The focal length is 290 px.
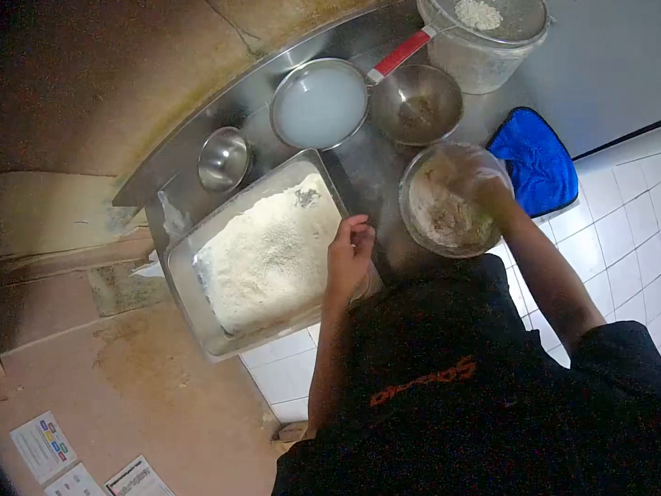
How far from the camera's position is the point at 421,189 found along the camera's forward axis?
1.815 ft

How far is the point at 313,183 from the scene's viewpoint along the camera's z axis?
0.672m

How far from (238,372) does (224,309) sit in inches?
42.80

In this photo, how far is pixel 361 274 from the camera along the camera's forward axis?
1.546 feet

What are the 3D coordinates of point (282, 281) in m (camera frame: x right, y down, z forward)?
(-0.116, 0.078, 0.677)

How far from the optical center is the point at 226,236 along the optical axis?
2.455 ft

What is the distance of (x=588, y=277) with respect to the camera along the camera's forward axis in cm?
115.0

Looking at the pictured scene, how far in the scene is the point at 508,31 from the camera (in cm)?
34.4

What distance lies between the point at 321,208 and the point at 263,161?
0.736 ft

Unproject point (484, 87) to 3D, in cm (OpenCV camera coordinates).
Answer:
(31.7, -35.5, 48.0)

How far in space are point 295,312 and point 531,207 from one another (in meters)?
0.613

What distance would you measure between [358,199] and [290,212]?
0.547 feet

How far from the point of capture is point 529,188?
20.12 inches

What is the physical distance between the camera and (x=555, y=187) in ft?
1.613

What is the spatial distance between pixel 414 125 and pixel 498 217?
333mm

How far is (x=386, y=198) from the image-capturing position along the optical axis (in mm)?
628

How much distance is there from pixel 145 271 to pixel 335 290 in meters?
1.177

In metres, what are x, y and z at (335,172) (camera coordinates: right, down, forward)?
(0.010, -0.178, 0.668)
